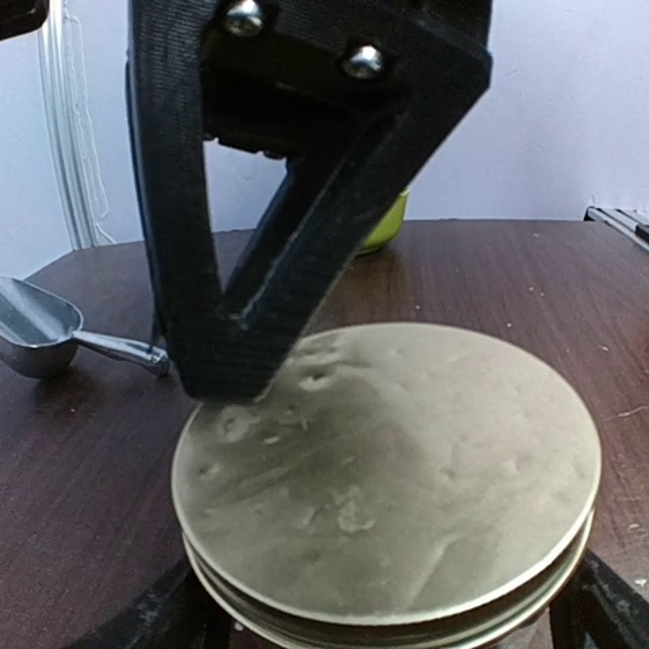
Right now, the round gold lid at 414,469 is 0.038 metres from the gripper tips.
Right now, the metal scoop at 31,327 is 0.275 metres from the gripper tips.
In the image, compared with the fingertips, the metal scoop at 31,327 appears higher.
